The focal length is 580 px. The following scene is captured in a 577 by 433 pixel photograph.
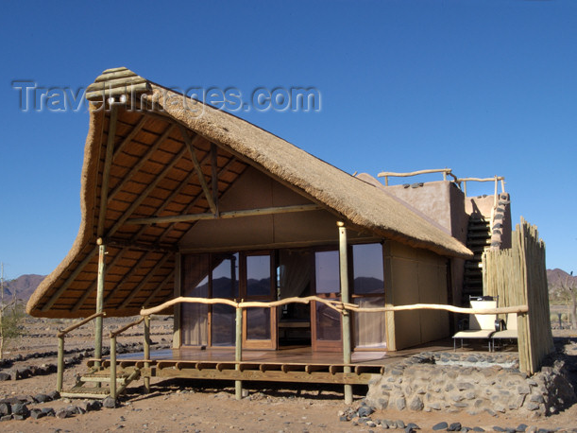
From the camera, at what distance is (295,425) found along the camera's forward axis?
648 cm

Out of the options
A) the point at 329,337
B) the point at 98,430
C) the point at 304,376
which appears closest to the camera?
the point at 98,430

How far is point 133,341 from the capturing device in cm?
1996

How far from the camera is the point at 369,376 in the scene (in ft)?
24.3

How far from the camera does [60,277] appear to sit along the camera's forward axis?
981 cm

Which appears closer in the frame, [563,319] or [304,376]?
[304,376]

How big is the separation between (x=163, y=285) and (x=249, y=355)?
145 inches

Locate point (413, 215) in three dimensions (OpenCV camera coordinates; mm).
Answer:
(2754, -31, 12909)

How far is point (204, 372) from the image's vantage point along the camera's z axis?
8429mm

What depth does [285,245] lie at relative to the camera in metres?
10.2

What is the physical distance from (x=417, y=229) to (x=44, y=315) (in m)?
6.72

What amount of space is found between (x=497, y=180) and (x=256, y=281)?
833 cm

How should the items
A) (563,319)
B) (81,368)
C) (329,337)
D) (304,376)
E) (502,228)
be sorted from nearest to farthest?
(304,376)
(329,337)
(81,368)
(502,228)
(563,319)

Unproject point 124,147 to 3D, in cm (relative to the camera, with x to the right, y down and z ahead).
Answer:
(-239, -101, 848)

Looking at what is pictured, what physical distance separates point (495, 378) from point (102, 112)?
595 centimetres

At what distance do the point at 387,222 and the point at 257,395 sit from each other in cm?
307

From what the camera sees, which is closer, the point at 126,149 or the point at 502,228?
the point at 126,149

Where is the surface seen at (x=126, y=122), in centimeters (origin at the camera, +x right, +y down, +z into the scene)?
(-230, -133, 826)

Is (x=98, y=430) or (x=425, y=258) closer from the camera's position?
(x=98, y=430)

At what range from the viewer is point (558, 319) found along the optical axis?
26.3m

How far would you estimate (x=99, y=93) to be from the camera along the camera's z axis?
7.77 meters

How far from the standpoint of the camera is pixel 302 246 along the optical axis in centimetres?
1010

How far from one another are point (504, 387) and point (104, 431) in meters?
4.47
